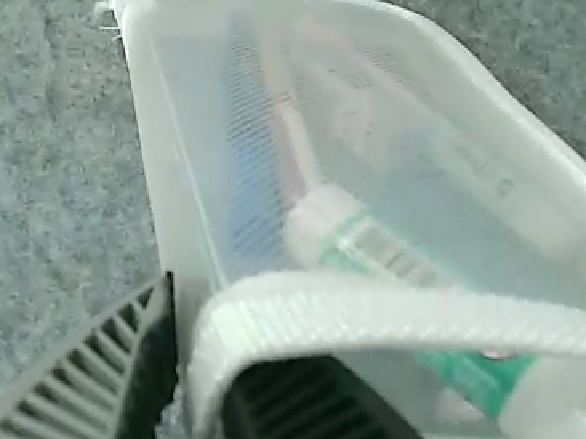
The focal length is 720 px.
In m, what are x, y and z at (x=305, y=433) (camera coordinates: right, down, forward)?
(0.002, 0.028, 0.096)

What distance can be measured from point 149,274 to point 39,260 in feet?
0.133

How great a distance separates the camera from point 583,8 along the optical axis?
11.32 inches

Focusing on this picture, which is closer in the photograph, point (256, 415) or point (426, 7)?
point (256, 415)

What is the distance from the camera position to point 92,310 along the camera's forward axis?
0.855ft

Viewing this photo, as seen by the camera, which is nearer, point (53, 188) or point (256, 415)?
point (256, 415)

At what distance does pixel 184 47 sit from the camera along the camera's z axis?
0.759ft

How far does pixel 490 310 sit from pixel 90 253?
0.588 feet

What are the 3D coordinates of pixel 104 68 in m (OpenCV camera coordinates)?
(-0.070, -0.057, 0.268)

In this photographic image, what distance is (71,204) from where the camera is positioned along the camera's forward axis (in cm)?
26.3

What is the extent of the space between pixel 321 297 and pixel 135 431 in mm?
34

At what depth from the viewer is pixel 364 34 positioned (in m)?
0.268

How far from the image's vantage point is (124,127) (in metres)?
0.267

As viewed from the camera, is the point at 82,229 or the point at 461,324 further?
the point at 82,229

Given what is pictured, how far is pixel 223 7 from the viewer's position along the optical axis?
251 mm

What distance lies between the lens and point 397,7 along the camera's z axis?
0.914ft

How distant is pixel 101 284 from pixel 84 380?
0.163 meters
